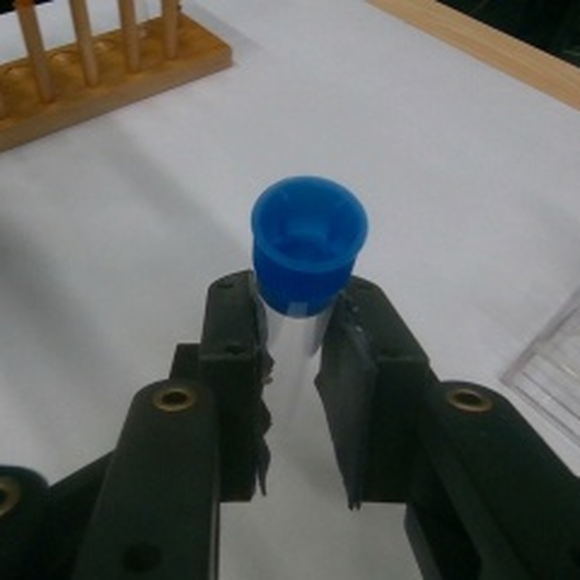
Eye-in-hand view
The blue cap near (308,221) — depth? 2.7 inches
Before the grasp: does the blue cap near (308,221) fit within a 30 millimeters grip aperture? Yep
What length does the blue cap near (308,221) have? 0.8 inches
